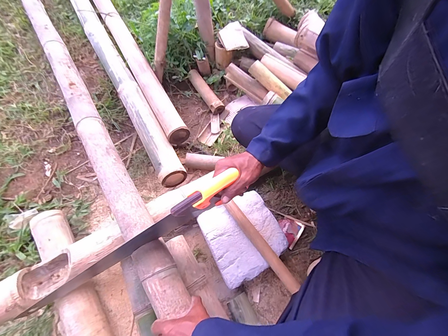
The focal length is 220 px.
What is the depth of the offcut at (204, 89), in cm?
91.9
